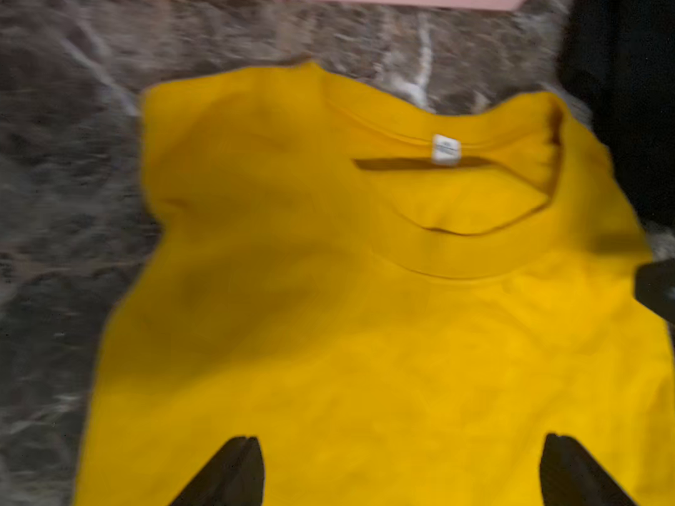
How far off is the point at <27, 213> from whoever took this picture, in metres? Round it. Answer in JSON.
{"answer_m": 0.19}
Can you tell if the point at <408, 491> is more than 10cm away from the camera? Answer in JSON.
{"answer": true}
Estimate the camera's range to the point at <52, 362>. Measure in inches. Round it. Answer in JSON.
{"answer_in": 7}
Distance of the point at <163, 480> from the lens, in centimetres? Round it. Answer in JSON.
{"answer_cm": 17}
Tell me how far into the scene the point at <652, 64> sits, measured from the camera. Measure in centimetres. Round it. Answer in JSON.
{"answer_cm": 24}
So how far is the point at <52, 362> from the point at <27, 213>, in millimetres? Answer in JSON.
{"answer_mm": 56}
